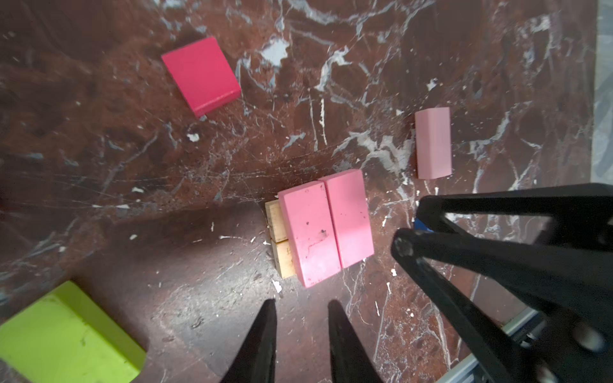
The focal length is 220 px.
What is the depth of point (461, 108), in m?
0.233
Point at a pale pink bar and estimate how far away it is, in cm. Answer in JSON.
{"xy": [433, 121], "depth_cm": 19.5}
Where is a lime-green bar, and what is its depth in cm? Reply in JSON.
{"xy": [62, 342], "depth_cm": 10.5}
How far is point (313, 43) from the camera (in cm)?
16.0
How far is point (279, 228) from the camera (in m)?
0.146
